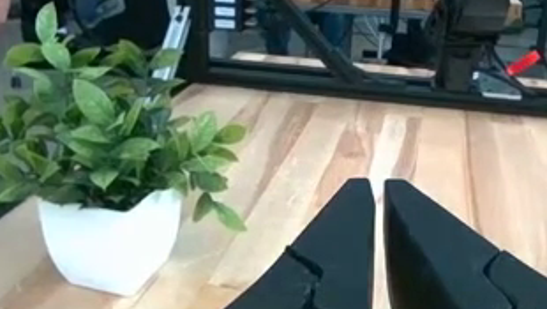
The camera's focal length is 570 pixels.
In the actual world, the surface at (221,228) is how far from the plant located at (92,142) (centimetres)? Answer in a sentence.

Going straight from the surface at (221,228) to the plant located at (92,142) covers 17.4 cm.

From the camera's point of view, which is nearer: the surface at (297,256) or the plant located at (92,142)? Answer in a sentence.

Of the surface at (297,256) and the plant located at (92,142), the camera is closer to the surface at (297,256).

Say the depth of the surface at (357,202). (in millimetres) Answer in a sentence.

Relative to the camera, the surface at (357,202) sits at a depth of 92 mm.

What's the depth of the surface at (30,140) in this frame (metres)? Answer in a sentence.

The surface at (30,140) sits 0.330 m from the camera.

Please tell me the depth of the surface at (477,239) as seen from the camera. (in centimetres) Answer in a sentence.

The distance from the camera to the surface at (477,239) is 7.7 cm.

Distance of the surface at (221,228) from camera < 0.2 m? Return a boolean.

false

